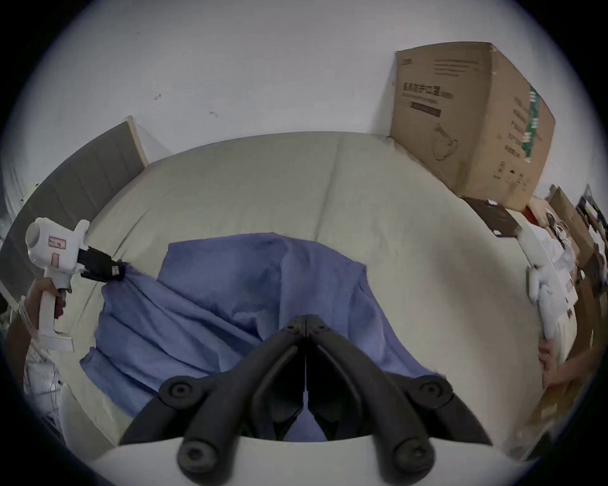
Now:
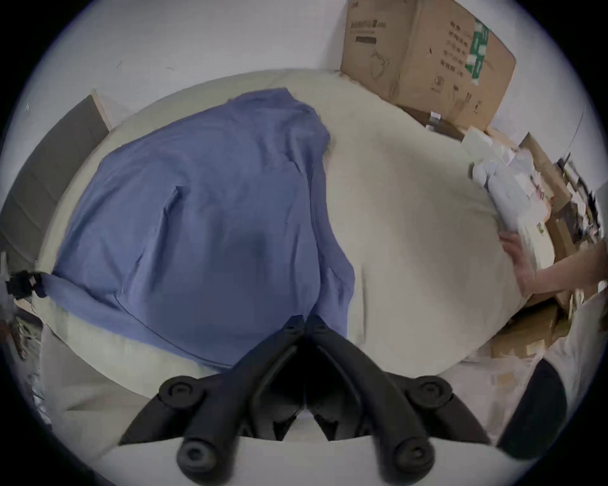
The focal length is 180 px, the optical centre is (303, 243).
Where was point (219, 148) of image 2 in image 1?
[328, 300]
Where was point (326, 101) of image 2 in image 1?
[412, 207]
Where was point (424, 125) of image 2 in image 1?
[490, 228]
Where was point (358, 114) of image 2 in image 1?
[446, 231]
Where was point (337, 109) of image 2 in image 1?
[427, 223]
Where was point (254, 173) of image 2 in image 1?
[380, 353]
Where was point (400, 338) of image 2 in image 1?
out of view
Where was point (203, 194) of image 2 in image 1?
hidden
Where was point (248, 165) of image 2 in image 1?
[372, 339]
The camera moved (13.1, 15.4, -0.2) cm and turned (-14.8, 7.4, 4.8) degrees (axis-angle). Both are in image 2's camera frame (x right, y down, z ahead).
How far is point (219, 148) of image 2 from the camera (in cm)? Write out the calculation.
In image 1: (328, 300)
Lens distortion: too large to triangulate
Depth by eye ~ 22.8 cm
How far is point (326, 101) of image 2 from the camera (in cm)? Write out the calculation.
In image 1: (412, 207)
Lens distortion: too large to triangulate
Depth by eye ~ 34.5 cm
